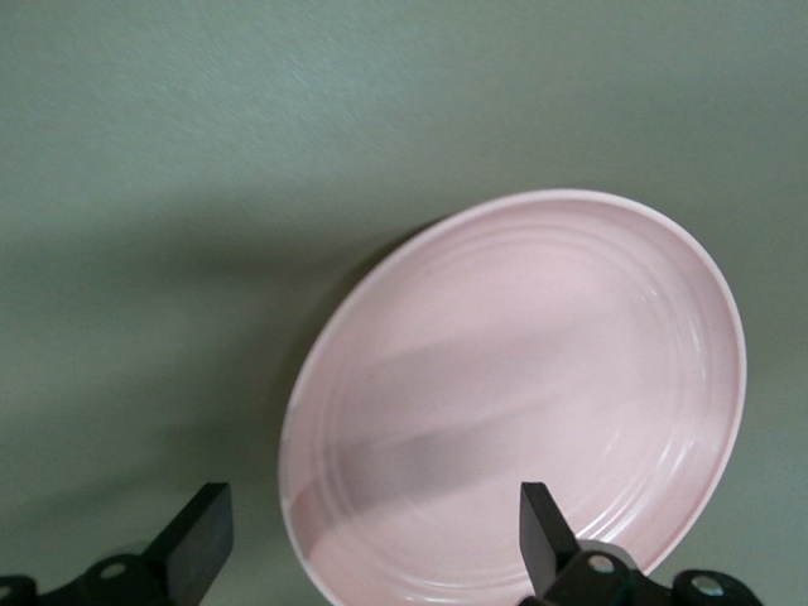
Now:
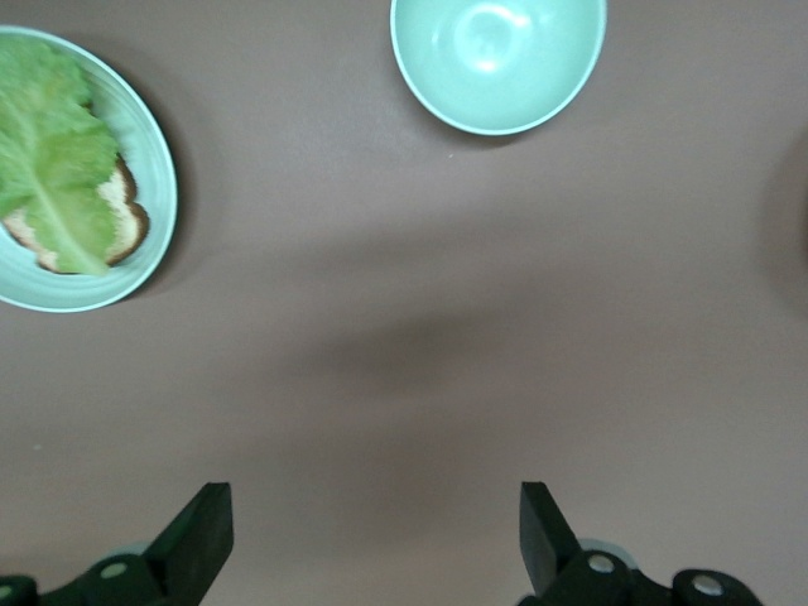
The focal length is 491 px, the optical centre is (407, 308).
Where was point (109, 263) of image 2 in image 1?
out of view
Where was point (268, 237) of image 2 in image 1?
out of view
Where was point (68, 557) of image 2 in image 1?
out of view
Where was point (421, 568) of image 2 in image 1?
out of view
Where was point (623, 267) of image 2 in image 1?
out of view
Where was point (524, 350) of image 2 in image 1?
[747, 222]
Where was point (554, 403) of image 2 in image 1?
[778, 322]
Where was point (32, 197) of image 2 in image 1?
out of view
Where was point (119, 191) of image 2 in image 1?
out of view
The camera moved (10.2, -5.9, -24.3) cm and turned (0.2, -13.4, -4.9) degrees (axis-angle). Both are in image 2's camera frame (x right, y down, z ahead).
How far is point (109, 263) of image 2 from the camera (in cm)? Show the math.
Same point in image 1: out of view, so can't triangulate
Depth by eye ≈ 36.7 cm
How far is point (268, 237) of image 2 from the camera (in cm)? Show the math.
Same point in image 1: out of view, so can't triangulate
Depth by eye ≈ 39.0 cm
